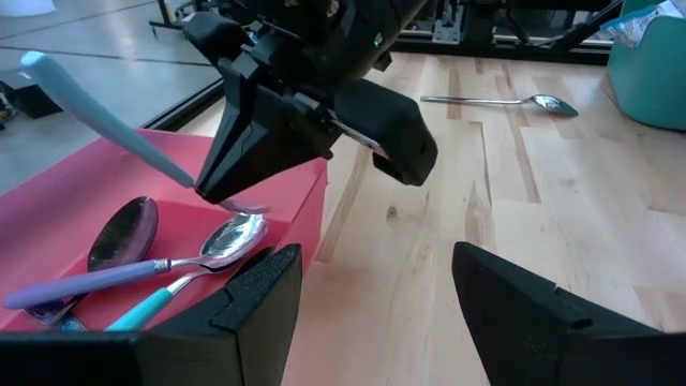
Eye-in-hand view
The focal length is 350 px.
### Would the hand remain short of the pink tray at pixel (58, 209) following a 9 inches forward move along its axis?
no

### Sideways move to line up with the pink tray, please.
Approximately 8.8 inches to the left.

### With 3 inches more along my pointing direction, would I still be short of the all-metal spoon at pixel (124, 239)?
yes

### By how much, and which way, is the blue handle at pixel (142, 314) off to the side of the gripper?
That's 5.2 inches to the left.

